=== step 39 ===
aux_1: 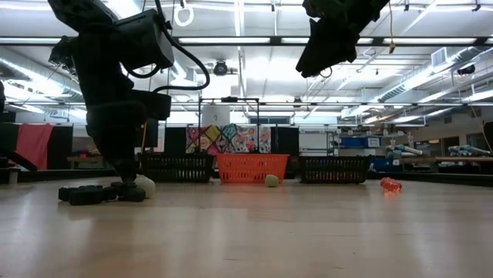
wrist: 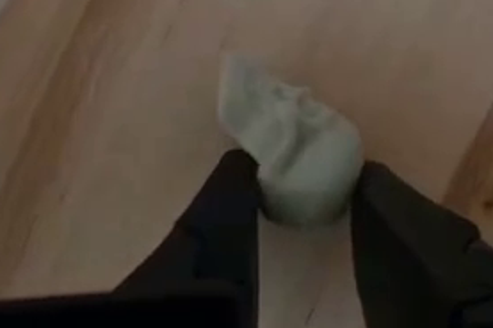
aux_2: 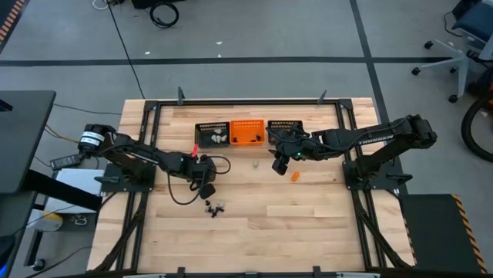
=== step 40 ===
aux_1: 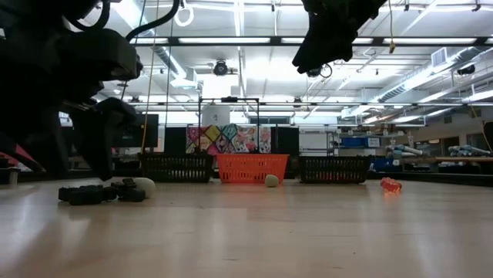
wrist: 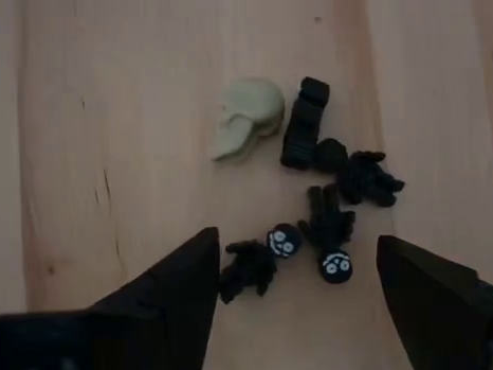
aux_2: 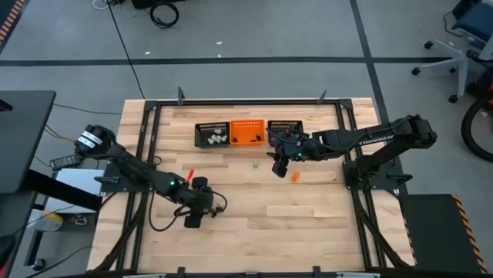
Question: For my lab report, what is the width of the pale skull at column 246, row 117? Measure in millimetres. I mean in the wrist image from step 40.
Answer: 21

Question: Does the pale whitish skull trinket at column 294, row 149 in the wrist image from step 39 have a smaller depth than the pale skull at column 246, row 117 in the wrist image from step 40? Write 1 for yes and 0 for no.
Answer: 1

